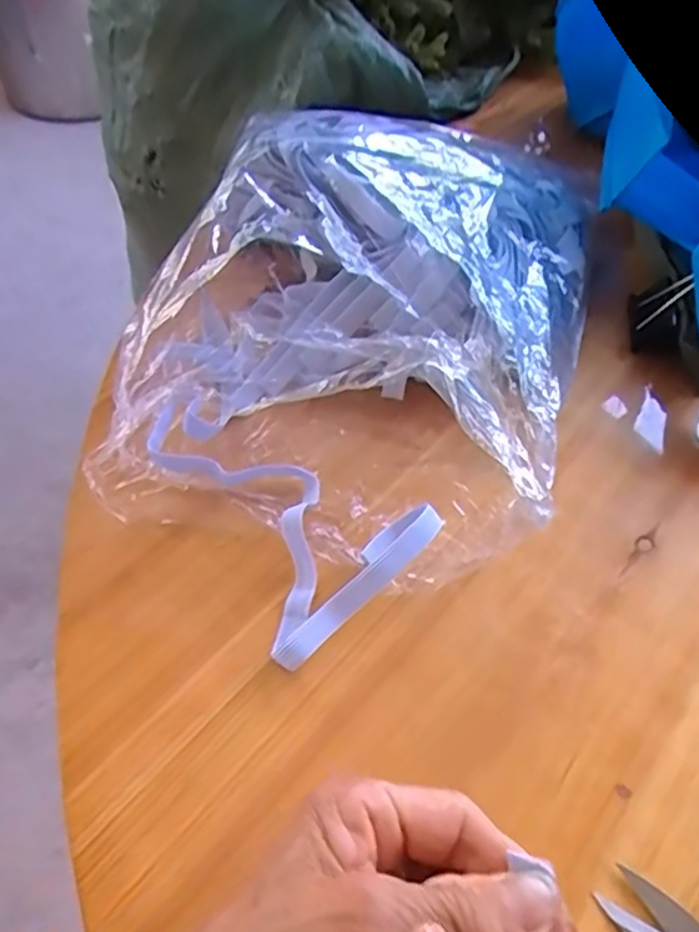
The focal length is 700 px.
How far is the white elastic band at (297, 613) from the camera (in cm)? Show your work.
Edge pixels: (171, 399), (363, 605)
True size ≈ 14.1 cm
Apparent size = √((363 − 171)² + (605 − 399)²) = 282 px
Distance from the camera = focal length × true size ÷ apparent size = 700 × 14.1 ÷ 282 = 35.0 cm
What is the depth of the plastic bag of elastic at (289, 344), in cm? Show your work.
Edge pixels: (296, 112), (296, 669)
True size ≈ 30.6 cm
Apparent size = 669 − 112 = 557 px
Distance from the camera = focal length × true size ÷ apparent size = 700 × 30.6 ÷ 557 = 38.5 cm
